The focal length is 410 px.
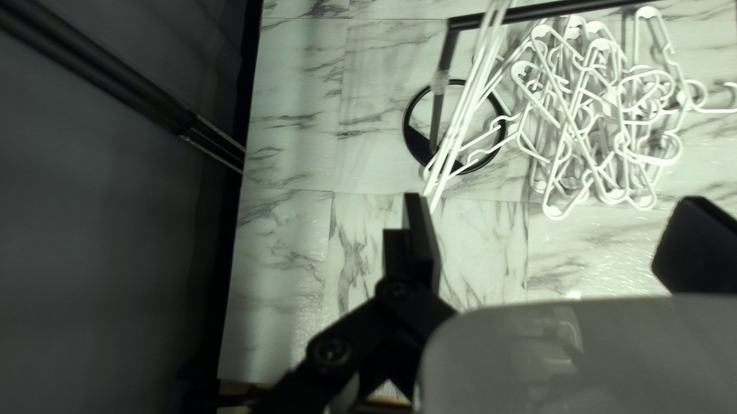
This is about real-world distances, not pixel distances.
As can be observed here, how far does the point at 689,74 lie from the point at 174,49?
0.81 meters

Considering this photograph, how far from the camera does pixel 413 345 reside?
0.349ft

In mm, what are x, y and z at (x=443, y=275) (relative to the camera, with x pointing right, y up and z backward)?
(115, -88, -645)

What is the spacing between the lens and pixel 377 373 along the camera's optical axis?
107mm

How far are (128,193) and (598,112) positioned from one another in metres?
0.70

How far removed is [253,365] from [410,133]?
440mm

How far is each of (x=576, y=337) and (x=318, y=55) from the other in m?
0.73

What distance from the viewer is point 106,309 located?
557mm

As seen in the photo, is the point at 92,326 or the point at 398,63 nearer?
the point at 92,326

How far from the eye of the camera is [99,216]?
21.64 inches

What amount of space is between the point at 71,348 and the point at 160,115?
35.5 centimetres

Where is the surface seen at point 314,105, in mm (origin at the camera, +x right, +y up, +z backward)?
(-90, 191, -712)

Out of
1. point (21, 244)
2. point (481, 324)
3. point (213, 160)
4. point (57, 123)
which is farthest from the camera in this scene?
point (213, 160)

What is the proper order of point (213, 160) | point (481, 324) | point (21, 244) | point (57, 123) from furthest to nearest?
point (213, 160) > point (57, 123) > point (21, 244) > point (481, 324)

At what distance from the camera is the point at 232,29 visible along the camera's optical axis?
2.851 feet

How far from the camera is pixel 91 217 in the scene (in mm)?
539

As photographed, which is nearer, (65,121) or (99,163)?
(65,121)

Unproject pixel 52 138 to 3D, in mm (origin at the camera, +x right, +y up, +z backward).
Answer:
(-362, 92, -482)

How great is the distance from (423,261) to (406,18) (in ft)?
2.30

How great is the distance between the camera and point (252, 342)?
0.66 m

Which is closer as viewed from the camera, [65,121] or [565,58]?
[65,121]

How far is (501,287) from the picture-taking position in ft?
2.08

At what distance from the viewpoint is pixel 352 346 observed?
0.323 feet
